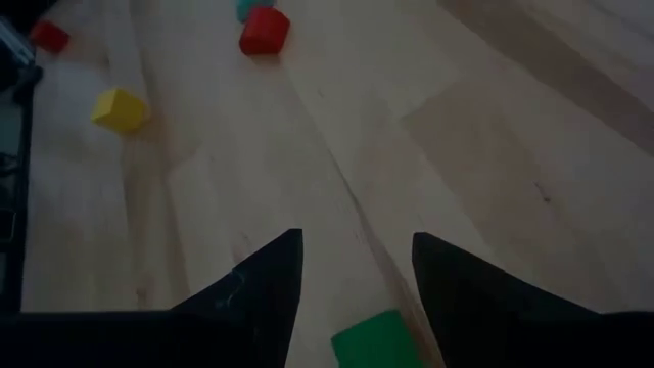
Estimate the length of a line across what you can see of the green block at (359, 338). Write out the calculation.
Physical span: about 4.0 cm
Endpoints: (331, 338), (413, 338)
Apparent span = 413 - 331 = 82 px
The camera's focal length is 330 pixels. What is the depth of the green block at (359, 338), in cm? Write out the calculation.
Distance = focal length * physical span / apparent span = 330 * 4.0 / 82 = 16.1 cm
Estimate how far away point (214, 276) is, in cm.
22.6
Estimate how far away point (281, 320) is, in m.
0.08
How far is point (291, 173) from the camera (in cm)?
22.6
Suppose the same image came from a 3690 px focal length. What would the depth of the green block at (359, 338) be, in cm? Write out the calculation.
Distance = focal length * physical span / apparent span = 3690 * 4.0 / 82 = 180.0 cm
